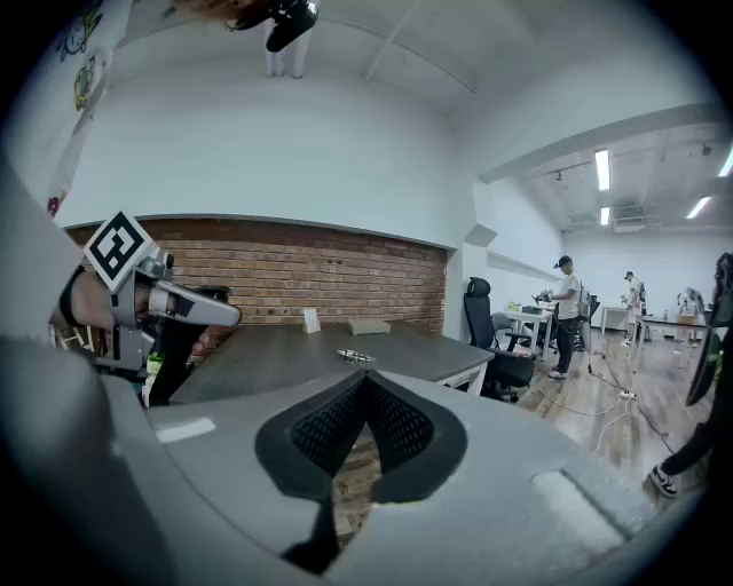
What's the distance to the surface at (442, 149) from the camera position? [millimetres] Digits only.
=> 1416
the depth at the surface at (471, 318)? [millimetres] Digits only.
=> 1232
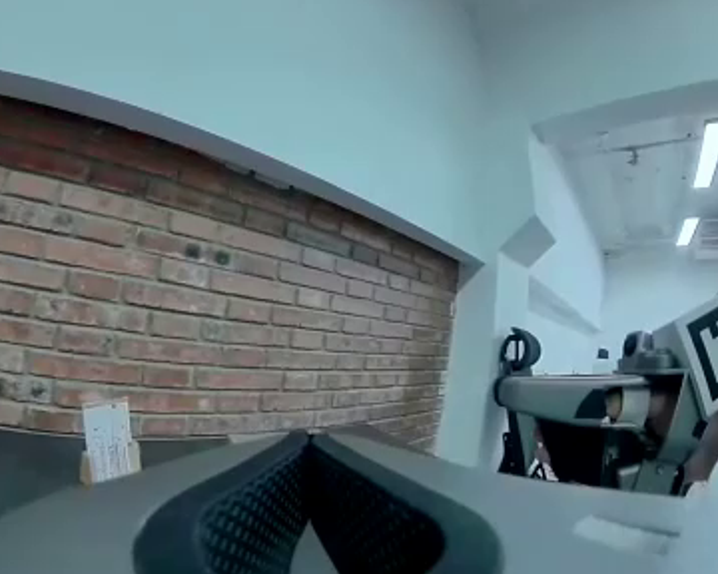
What's the distance to the surface at (491, 176) from the camera position? [millimetres] Digits only.
=> 1342
the depth at the surface at (154, 58)? [millimetres] Digits only.
=> 420
